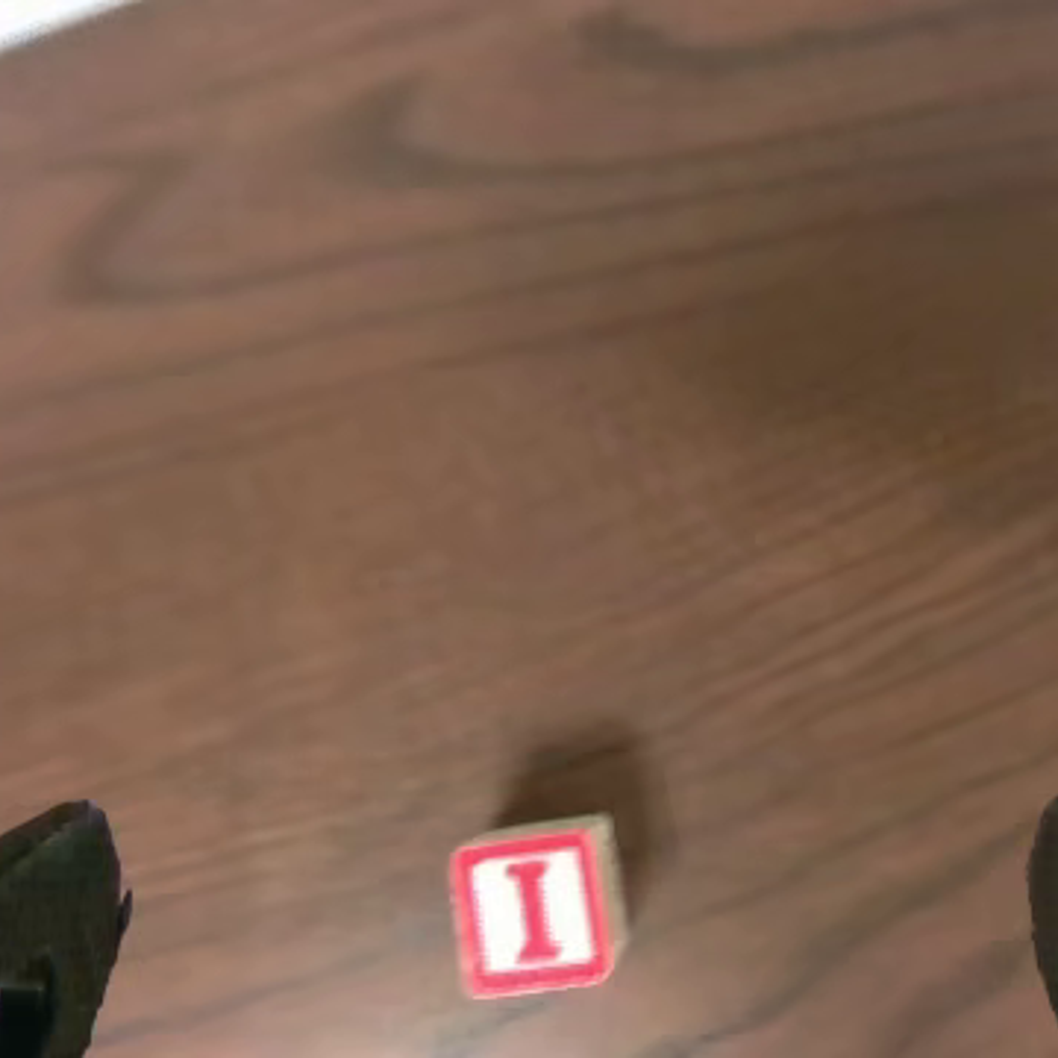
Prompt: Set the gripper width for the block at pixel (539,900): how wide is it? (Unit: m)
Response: The block at pixel (539,900): about 0.034 m.

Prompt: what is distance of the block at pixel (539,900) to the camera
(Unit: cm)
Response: 19.5 cm from the camera.

